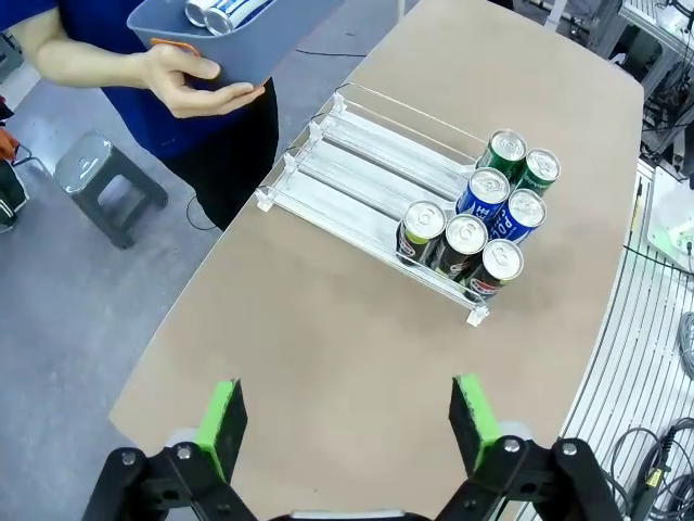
Q: distance between the dispenser seen at 359,179 and the spot at 291,482? Use mm. No need to be exact. Approximately 460 millimetres.
What's the depth of the spot at 106,440 in this frame? Use mm. No need to be exact. Approximately 1249 millimetres.
Is the camera closer to the spot at 23,131 than to the dispenser seen at 359,179? Reply YES or NO. NO.
Please report the distance between the lens and the spot at 84,144. Use mm. No need to be exact. Approximately 1225 millimetres.
Camera-to-spot at 438,291 range? Use mm. No need to be exact. Approximately 546 millimetres.
Guess how far the spot at 387,48 is from the lens. Use mm. No need to be exact. Approximately 712 millimetres.
Does the spot at 374,140 appear closer to the camera than the spot at 291,482 in this picture? Reply YES or NO. NO.
